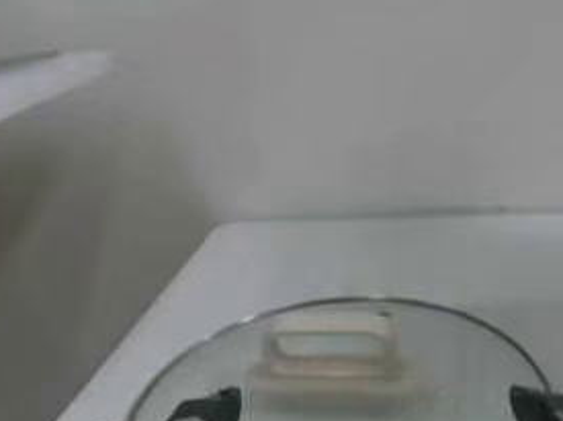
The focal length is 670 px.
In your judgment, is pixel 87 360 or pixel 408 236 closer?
pixel 408 236

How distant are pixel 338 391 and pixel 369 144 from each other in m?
0.355

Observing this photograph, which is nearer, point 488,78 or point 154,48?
point 488,78

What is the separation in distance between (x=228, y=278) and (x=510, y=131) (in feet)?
1.059

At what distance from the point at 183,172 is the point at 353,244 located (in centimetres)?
22.5

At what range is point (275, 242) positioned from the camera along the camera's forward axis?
2.341 feet

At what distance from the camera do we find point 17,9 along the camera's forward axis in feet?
2.506

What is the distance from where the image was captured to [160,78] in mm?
752

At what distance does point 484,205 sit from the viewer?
2.330 feet

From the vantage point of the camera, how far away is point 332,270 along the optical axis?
633 mm

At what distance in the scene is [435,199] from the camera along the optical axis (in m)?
0.722

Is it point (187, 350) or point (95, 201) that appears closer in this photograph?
point (187, 350)

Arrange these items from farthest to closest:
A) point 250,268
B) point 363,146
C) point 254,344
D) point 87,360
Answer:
1. point 87,360
2. point 363,146
3. point 250,268
4. point 254,344

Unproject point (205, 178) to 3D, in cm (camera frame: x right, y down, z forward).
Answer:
(-8.4, -3.5, 78.1)

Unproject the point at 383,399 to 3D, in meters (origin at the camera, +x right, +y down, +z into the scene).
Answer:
(0.069, 0.126, 0.439)

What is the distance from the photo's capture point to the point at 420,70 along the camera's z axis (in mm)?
680

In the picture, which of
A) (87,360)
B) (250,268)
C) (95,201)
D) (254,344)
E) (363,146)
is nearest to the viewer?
(254,344)

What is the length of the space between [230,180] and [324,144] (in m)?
0.119

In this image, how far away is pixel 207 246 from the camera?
0.728m

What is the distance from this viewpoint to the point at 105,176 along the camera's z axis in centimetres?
81.1

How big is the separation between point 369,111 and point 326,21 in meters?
0.101

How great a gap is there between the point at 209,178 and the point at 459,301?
34.3 centimetres

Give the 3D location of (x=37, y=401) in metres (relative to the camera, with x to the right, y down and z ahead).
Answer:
(-0.341, 0.270, 0.968)
